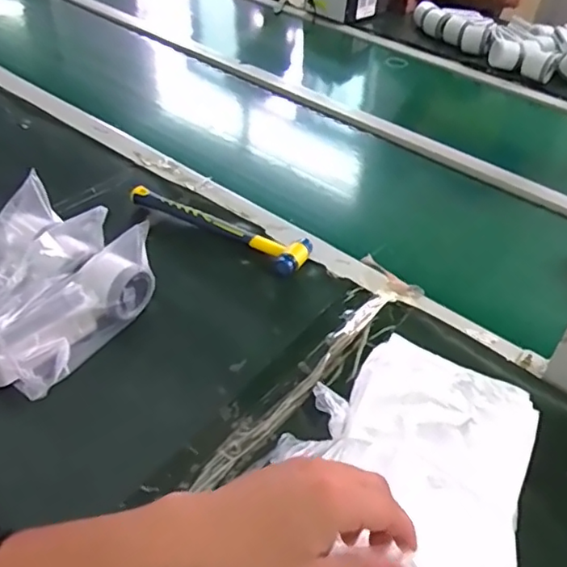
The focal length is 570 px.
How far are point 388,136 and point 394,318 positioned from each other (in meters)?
0.427

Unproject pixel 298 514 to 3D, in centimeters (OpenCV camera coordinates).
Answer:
(0.9, 12.6, 31.8)

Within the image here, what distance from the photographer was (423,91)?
6.149ft

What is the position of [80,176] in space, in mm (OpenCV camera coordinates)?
(-276, -148, 802)

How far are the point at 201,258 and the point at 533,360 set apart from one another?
0.390 m

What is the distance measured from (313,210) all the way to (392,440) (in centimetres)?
138.6

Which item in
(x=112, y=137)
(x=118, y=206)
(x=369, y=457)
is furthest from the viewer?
(x=112, y=137)

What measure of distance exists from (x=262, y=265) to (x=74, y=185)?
0.294m

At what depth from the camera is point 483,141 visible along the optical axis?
2.062 m

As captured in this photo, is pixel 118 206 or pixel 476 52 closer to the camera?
pixel 118 206

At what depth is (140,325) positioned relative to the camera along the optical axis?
60.5 centimetres

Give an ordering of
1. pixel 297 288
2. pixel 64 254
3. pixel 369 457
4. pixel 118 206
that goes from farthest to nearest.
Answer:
pixel 118 206 → pixel 297 288 → pixel 64 254 → pixel 369 457

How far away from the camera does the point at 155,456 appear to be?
1.649 feet

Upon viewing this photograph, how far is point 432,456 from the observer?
43.9 centimetres

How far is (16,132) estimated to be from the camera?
2.867 feet

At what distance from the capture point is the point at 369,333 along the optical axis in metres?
0.593

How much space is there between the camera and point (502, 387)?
48.7cm

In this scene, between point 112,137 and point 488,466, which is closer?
point 488,466

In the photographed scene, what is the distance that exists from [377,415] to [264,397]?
12.7 cm

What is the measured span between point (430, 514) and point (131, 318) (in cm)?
35.3

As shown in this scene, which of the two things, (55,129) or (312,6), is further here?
(312,6)

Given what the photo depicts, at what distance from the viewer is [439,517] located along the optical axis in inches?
16.08

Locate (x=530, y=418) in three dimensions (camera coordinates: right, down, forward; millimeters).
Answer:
(209, 114, 471)
